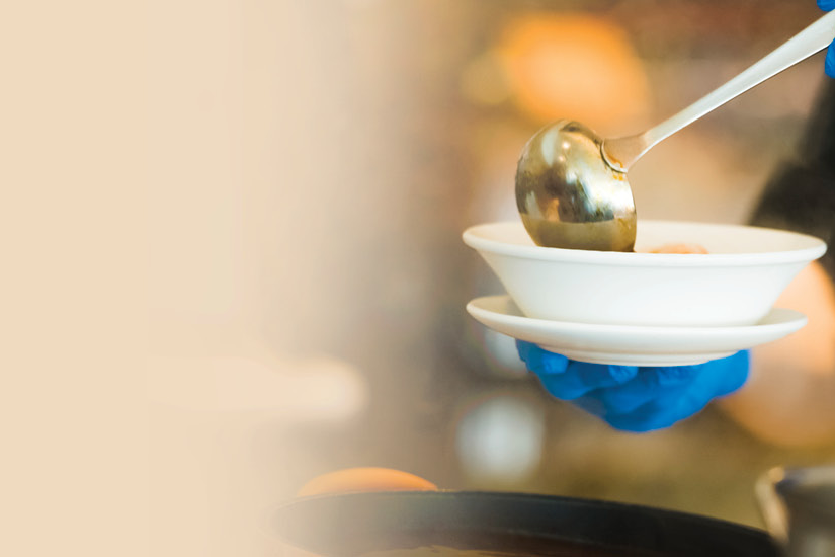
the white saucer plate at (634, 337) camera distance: 52.6 centimetres.
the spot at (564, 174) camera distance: 61.4 centimetres.
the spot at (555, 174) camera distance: 61.7 centimetres.
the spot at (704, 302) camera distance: 53.9 centimetres.
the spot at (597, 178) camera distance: 61.2 centimetres.
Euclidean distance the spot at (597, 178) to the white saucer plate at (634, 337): 11.0 centimetres.
